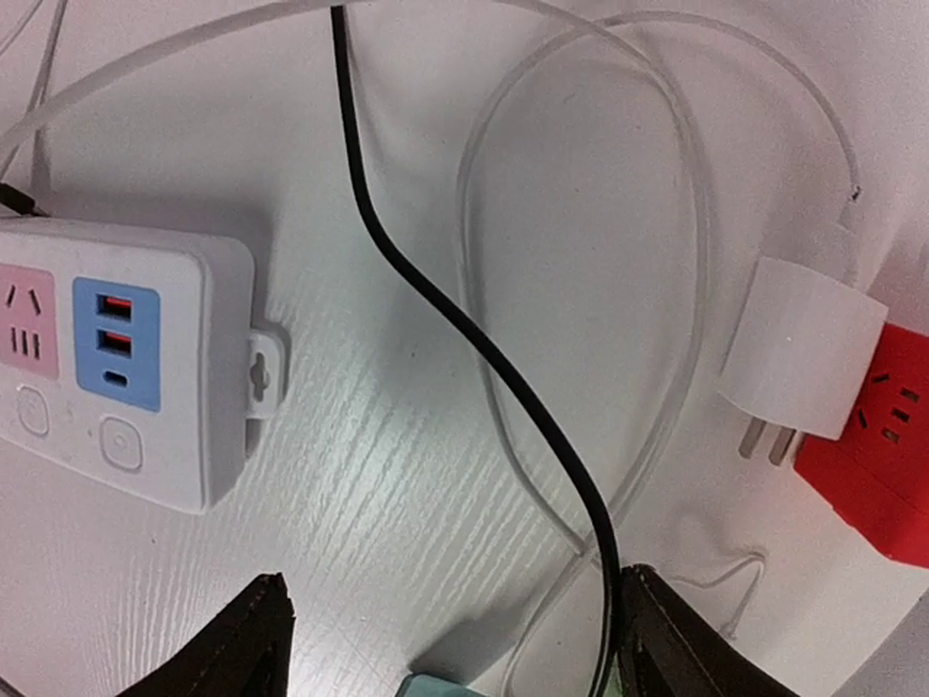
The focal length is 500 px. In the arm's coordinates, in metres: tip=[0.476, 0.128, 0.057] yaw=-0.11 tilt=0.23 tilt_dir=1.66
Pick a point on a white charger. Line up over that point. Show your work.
White charger: pixel (799, 356)
Where the gripper would land: (459, 470)
Gap right in the picture ≈ 0.093 m
Gap up in the picture ≈ 0.042 m
Picture right, in the arm's axes = (cos(yaw), sin(yaw)) = (cos(-0.11), sin(-0.11)) = (0.994, -0.110)
Picture up, in the arm's axes = (-sin(yaw), cos(yaw)) = (0.110, 0.994)
Move = gap right × picture right + gap up × picture up = 0.093 × (0.994, -0.110) + 0.042 × (0.110, 0.994) = (0.097, 0.032) m
Target = tip + move = (0.476, 0.128) + (0.097, 0.032) = (0.573, 0.160) m
Distance to move = √(0.097² + 0.032²) = 0.102 m
Lined up before the move (within 0.02 m)? 0.102 ≥ 0.02, so no
